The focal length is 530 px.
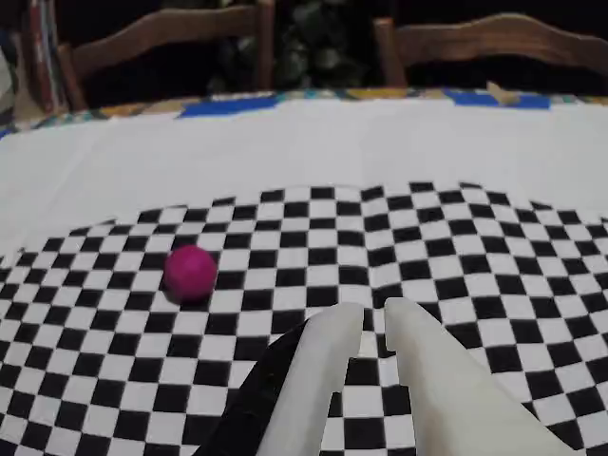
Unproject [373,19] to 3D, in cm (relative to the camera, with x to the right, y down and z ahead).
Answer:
(6.4, -40.6, 96.4)

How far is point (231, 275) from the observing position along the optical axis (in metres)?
0.335

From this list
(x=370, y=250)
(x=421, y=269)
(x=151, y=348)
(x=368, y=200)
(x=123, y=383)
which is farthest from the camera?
(x=368, y=200)

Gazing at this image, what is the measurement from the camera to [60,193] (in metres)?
0.435

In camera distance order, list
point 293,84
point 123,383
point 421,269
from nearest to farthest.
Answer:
point 123,383 < point 421,269 < point 293,84

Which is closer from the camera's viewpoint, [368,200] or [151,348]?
[151,348]

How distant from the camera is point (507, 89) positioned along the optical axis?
0.616m

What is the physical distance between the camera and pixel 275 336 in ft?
0.951

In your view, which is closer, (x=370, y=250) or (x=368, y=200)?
(x=370, y=250)

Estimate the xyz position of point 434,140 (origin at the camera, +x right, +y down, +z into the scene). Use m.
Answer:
(0.089, -0.081, 0.491)

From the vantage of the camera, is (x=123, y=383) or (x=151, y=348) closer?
(x=123, y=383)

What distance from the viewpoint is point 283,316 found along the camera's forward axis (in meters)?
0.303

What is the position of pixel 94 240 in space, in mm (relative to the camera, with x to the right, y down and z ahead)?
(-195, 13, 370)

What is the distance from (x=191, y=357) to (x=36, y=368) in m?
0.107

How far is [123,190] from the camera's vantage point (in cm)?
43.3

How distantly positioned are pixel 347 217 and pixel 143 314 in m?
0.167

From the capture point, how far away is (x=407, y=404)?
0.813ft

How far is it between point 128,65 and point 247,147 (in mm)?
507

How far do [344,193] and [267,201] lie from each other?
6.1 centimetres

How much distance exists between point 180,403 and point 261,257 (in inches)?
5.07

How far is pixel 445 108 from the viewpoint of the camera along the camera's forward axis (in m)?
0.559

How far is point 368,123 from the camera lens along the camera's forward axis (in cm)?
52.8

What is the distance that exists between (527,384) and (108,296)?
10.52 inches
